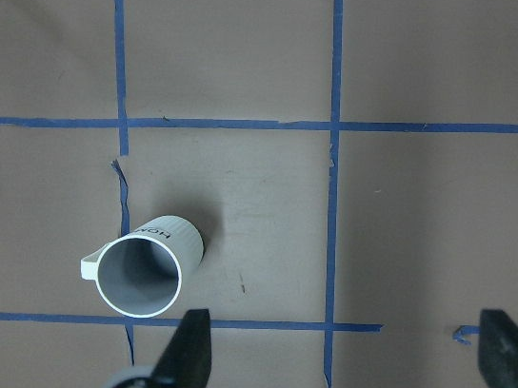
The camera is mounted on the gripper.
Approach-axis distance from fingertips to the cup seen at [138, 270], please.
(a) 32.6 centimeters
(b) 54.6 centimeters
(a) 32.6 centimeters
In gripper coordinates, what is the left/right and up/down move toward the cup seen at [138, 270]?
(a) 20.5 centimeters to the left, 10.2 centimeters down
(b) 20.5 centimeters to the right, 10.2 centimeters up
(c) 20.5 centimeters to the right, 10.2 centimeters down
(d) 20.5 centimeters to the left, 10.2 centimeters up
(a) 20.5 centimeters to the left, 10.2 centimeters down
